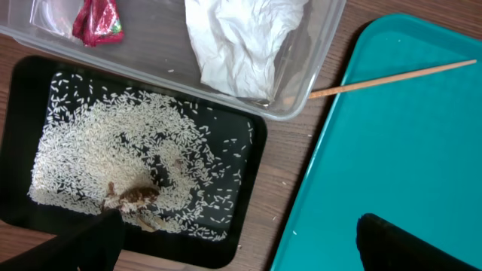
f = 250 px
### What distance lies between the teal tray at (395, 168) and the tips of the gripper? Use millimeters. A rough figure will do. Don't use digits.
two hundred ninety-two millimetres

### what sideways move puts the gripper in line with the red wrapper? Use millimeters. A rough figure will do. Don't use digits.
one hundred fifty-five millimetres to the left

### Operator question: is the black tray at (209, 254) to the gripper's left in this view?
yes

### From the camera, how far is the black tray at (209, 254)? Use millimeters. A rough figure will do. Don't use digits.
three hundred seventeen millimetres

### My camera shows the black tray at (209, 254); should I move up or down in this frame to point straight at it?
down

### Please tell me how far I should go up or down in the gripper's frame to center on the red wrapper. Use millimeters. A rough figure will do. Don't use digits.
sixty-one millimetres up

